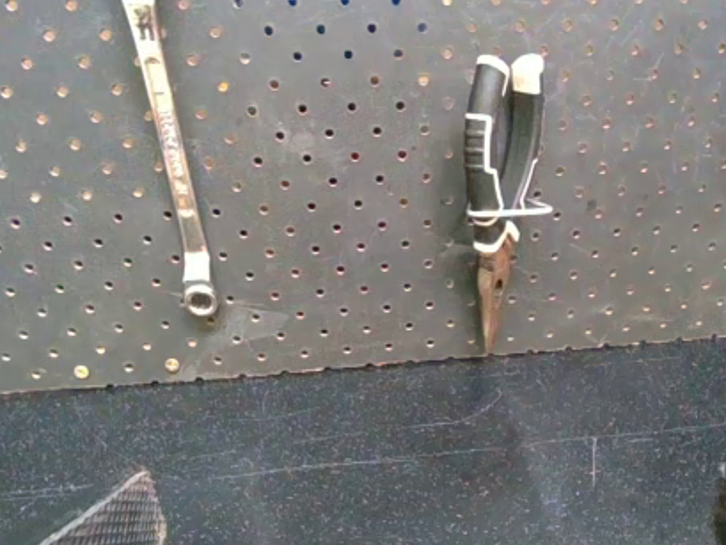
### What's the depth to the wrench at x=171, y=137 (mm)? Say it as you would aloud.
Three hundred three millimetres

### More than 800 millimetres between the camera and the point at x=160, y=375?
No

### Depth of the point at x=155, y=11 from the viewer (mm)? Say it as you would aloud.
Two hundred seventy-six millimetres

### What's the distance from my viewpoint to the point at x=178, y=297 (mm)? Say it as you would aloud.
Three hundred forty-three millimetres

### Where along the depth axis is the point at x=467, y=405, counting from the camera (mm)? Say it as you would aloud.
Three hundred twenty-seven millimetres

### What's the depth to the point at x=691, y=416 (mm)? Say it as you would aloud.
Three hundred four millimetres

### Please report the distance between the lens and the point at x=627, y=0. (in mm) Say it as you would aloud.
Two hundred ninety-four millimetres

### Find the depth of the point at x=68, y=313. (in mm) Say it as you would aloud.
Three hundred forty-four millimetres

